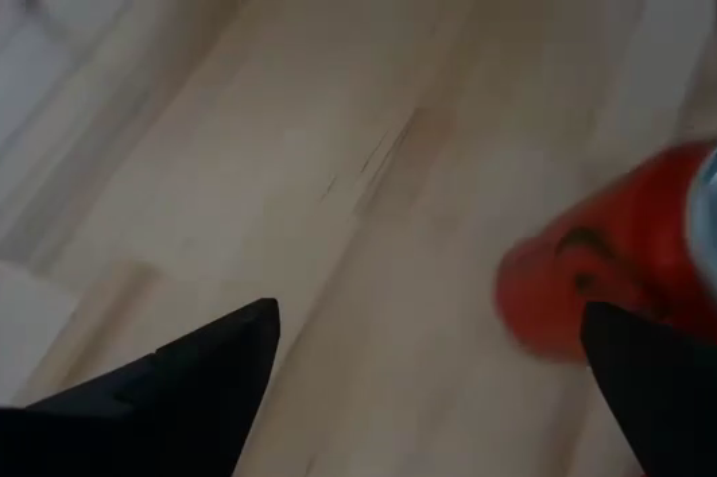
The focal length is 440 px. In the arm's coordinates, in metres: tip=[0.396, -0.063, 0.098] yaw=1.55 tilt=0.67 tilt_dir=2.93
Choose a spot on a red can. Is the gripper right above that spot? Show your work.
Red can: pixel (609, 255)
Going straight down, the gripper lands at: (387, 350)
Error right in the picture ≈ 0.048 m
Error up in the picture ≈ 0.018 m
Picture right, in the arm's axes = (cos(yaw), sin(yaw)) = (cos(1.55), sin(1.55)) = (0.021, 1.000)
Picture up, in the arm's axes = (-sin(yaw), cos(yaw)) = (-1.000, 0.021)
Move = error right × picture right + error up × picture up = 0.048 × (0.021, 1.000) + 0.018 × (-1.000, 0.021) = (-0.017, 0.048) m
New position = tip + move = (0.396, -0.063) + (-0.017, 0.048) = (0.379, -0.015) m
Distance to move = √((-0.017)² + 0.048²) = 0.051 m
Lined up (within 0.02 m)? 0.051 ≥ 0.02, so no
